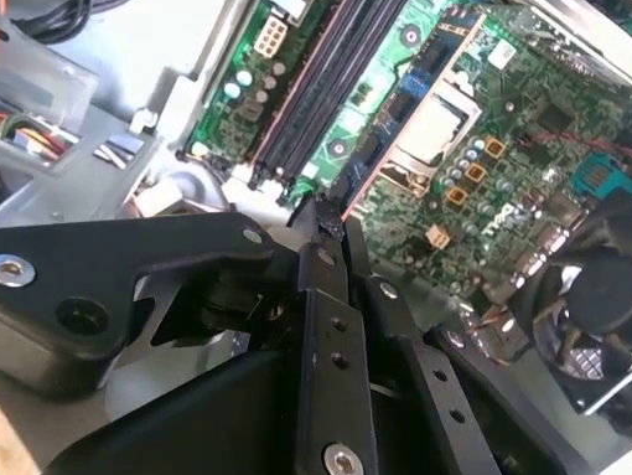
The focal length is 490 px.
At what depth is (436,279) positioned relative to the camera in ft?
1.168

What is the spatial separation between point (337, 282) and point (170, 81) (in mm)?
229

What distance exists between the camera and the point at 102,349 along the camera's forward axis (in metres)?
0.066

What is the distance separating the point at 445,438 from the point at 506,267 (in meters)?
0.304

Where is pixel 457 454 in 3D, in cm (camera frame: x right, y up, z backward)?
(2.1, -3.2, -7.1)

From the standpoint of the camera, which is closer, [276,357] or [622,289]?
[276,357]

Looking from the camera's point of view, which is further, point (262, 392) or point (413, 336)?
point (413, 336)

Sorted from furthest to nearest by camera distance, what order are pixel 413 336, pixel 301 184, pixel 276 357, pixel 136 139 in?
pixel 301 184 → pixel 136 139 → pixel 413 336 → pixel 276 357

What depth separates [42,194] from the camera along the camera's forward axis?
7.66 inches

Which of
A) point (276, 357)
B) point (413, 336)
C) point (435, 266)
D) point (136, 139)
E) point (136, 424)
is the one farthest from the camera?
point (435, 266)

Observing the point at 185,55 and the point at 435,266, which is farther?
the point at 435,266

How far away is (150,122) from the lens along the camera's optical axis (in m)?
0.290

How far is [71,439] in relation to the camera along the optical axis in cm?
6.2

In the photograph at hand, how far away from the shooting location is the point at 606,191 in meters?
0.302

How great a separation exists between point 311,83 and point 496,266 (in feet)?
0.607

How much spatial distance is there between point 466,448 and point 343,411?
20mm

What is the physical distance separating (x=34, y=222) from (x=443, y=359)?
0.155m

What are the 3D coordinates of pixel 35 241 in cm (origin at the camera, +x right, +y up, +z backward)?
(-4.4, -0.1, -7.6)

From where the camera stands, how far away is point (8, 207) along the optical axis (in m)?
0.177

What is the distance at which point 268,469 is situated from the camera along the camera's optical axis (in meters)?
0.065

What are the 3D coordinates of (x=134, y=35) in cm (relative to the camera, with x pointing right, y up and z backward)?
(-10.5, 11.7, -28.3)

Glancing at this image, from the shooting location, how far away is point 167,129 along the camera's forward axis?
0.297m

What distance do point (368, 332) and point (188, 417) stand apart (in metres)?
0.052
